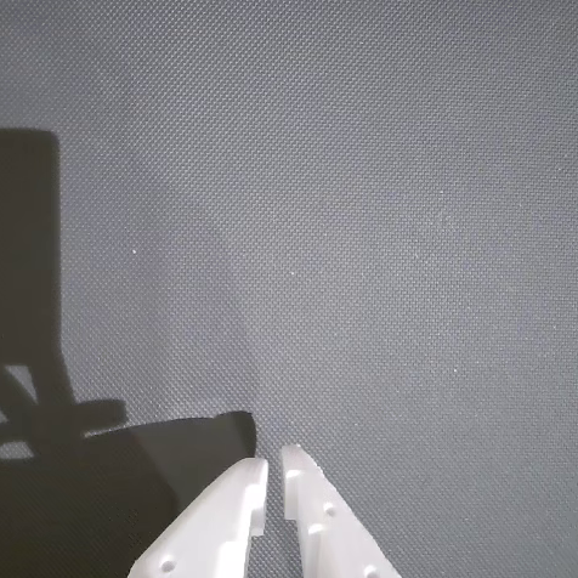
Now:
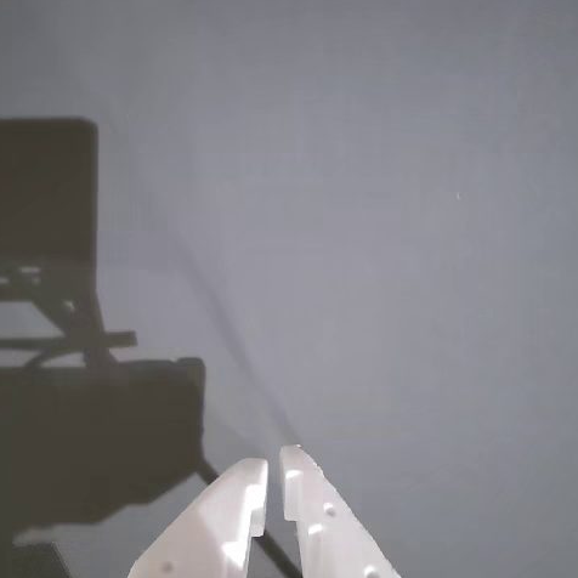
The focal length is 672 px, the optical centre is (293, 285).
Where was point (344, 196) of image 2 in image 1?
[295, 147]
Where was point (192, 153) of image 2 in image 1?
[135, 61]
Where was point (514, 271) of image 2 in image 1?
[481, 285]
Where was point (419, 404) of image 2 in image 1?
[332, 430]
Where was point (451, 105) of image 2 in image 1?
[443, 77]
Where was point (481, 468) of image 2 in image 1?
[395, 530]
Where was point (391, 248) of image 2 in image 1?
[338, 222]
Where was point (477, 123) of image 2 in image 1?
[469, 104]
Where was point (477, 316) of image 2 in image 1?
[427, 331]
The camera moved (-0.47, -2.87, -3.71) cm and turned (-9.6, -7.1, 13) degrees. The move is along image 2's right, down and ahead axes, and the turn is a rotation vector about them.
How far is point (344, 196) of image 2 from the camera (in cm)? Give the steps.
In image 1: (295, 147)
Lens distortion: small
Without the rotation = (295, 147) rotated by (9.6, 7.1, -13) degrees = (334, 18)
Parallax in y = 18 - 196 = -178 px
Pixels from centre = 18 - 285 = -267 px
Depth = (focal length * move down - pixels from centre * move ahead) / parallax = (672 * (-2.87) - (-267) * (-3.71)) / (-178) = (-1928.64 - 990.57) / (-178) = -2919.21 / (-178) = 16.4 cm
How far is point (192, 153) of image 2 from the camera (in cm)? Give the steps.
In image 1: (135, 61)
Lens distortion: too large to triangulate
Depth ≈ 16.2 cm
